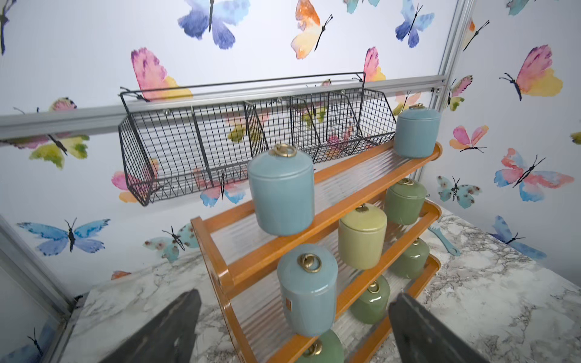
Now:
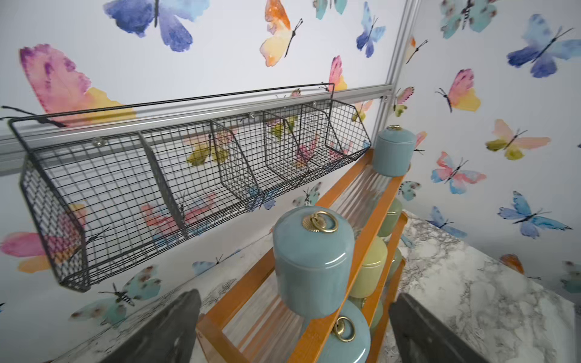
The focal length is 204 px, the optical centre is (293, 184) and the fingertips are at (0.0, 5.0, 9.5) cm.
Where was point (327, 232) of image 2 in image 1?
[286, 156]
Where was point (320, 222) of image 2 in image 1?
[282, 151]
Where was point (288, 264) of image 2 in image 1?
[254, 179]
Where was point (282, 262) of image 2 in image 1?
[251, 180]
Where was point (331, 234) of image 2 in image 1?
[289, 158]
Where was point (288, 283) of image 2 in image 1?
[256, 198]
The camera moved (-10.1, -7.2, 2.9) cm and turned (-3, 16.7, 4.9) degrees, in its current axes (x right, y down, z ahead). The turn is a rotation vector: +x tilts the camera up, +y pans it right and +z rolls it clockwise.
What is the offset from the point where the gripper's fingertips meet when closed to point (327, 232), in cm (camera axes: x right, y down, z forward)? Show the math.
Same point in image 1: (286, 156)
Lens distortion: small
With the camera's turn undone = (286, 156) rotated by (3, -16.7, -4.9) degrees = (221, 146)
Shift in x = 221 - 327 = -106 px
Pixels from centre = 221 - 293 = -72 px
Depth = (focal length * move right - pixels from centre * move ahead) / shift = (204 * (-10.1) - (-72) * 2.9) / (-106) = (-2060.4 - (-208.8)) / (-106) = -1851.6 / (-106) = 17.5 cm
Right of the camera ≈ 3.0 cm
Down from the camera ≈ 3.9 cm
From the fingertips = (right, down, depth) - fingertips = (3.0, 3.9, 17.5) - (0.0, 5.0, 9.5) = (3.0, -1.1, 8.0) cm
Between the fingers? no
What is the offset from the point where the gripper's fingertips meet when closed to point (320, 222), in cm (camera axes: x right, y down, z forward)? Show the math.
Same point in image 1: (282, 151)
Lens distortion: small
With the camera's turn undone = (282, 151) rotated by (3, -16.7, -4.9) degrees = (216, 141)
Shift in x = 216 - 320 = -104 px
Pixels from centre = 216 - 293 = -77 px
Depth = (focal length * move right - pixels from centre * move ahead) / shift = (204 * (-10.1) - (-77) * 2.9) / (-104) = (-2060.4 - (-223.3)) / (-104) = -1837.1 / (-104) = 17.7 cm
Right of the camera ≈ 2.3 cm
Down from the camera ≈ 3.1 cm
From the fingertips = (right, down, depth) - fingertips = (2.3, 3.1, 17.7) - (0.0, 5.0, 9.5) = (2.3, -1.9, 8.2) cm
Between the fingers? no
